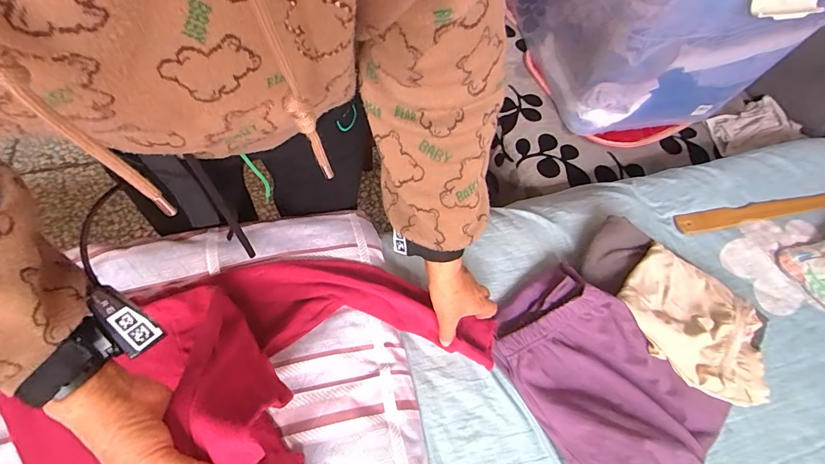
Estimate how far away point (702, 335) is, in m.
0.542
